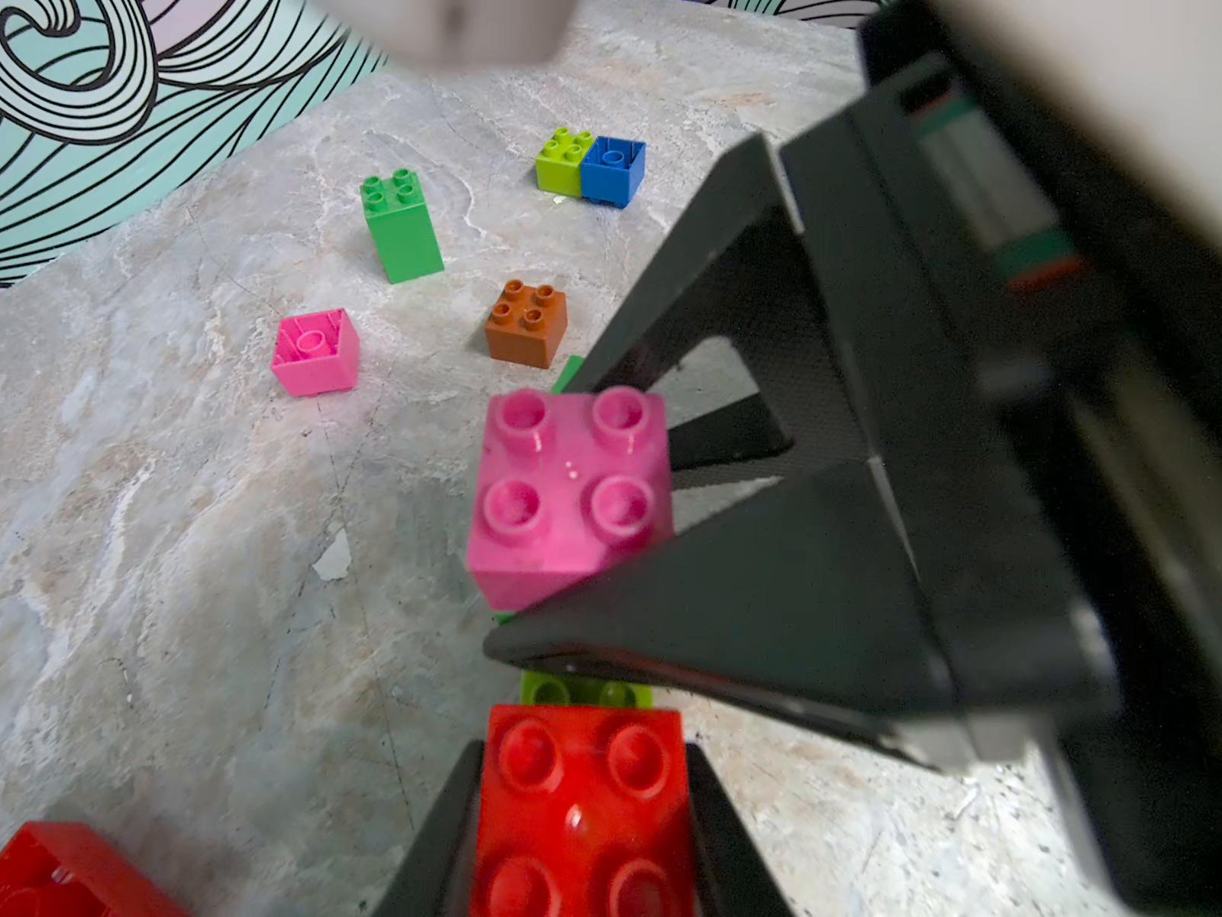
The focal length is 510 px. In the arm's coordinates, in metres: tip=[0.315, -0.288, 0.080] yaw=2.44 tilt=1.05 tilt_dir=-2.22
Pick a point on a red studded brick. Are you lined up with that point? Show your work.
Red studded brick: pixel (583, 819)
Going straight down, the gripper lands at: (576, 759)
Gap right in the picture ~ 0.003 m
Gap up in the picture ~ -0.009 m
Picture right, in the arm's axes = (cos(yaw), sin(yaw)) = (cos(2.44), sin(2.44)) = (-0.764, 0.645)
Picture up, in the arm's axes = (-sin(yaw), cos(yaw)) = (-0.645, -0.764)
Move = gap right * picture right + gap up * picture up = 0.003 * (-0.764, 0.645) + (-0.009) * (-0.645, -0.764) = (0.004, 0.009) m
New position = tip + move = (0.315, -0.288) + (0.004, 0.009) = (0.319, -0.279) m
Length of the move = sqrt(0.004**2 + 0.009**2) = 0.010 m
Lined up (within 0.02 m)? 0.010 < 0.02, so yes
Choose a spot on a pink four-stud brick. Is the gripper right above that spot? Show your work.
Pink four-stud brick: pixel (572, 490)
Going straight down, the gripper lands at: (576, 759)
Gap right in the picture ~ 0.003 m
Gap up in the picture ~ 0.031 m
Picture right, in the arm's axes = (cos(yaw), sin(yaw)) = (cos(2.44), sin(2.44)) = (-0.764, 0.645)
Picture up, in the arm's axes = (-sin(yaw), cos(yaw)) = (-0.645, -0.764)
Move = gap right * picture right + gap up * picture up = 0.003 * (-0.764, 0.645) + 0.031 * (-0.645, -0.764) = (-0.022, -0.022) m
New position = tip + move = (0.315, -0.288) + (-0.022, -0.022) = (0.293, -0.310) m
Length of the move = sqrt((-0.022)**2 + (-0.022)**2) = 0.031 m
Lined up (within 0.02 m)? 0.031 >= 0.02, so no
